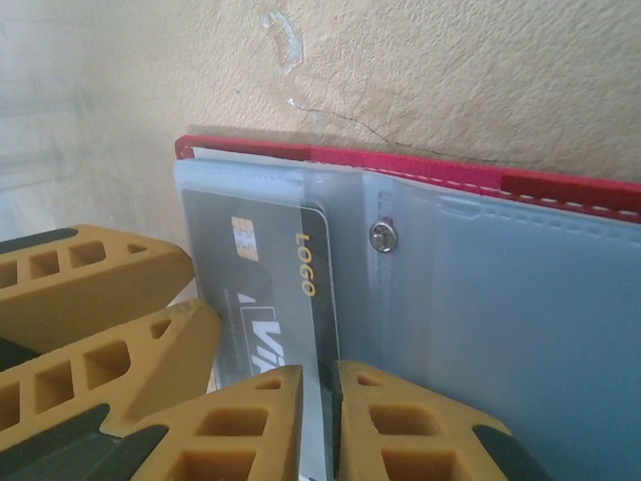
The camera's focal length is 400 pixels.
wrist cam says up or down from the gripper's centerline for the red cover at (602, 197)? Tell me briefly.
Shift up.
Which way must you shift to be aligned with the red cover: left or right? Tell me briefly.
The answer is right.
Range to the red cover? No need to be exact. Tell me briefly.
The red cover sits about 2 inches away.
